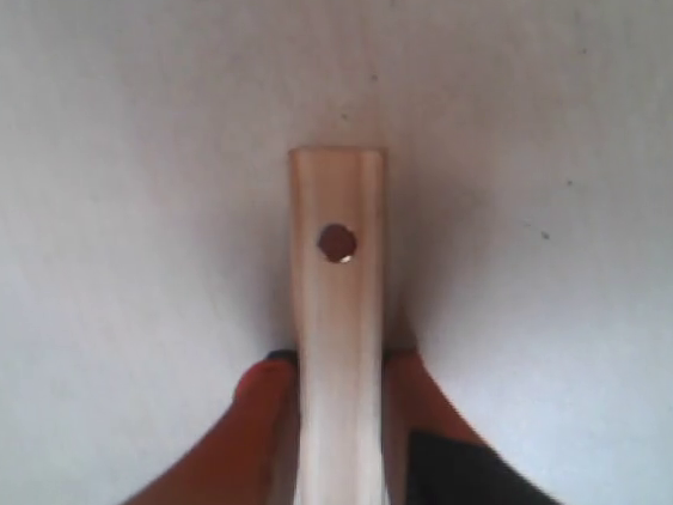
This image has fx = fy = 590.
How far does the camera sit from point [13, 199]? 13.0 centimetres from the camera.
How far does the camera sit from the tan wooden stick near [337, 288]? 11.1 centimetres from the camera.
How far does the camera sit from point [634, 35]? 10.1 centimetres from the camera.
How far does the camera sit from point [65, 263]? 13.3 centimetres from the camera.
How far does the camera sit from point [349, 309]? 11.2 centimetres from the camera.
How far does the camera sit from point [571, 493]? 13.0 centimetres from the camera.
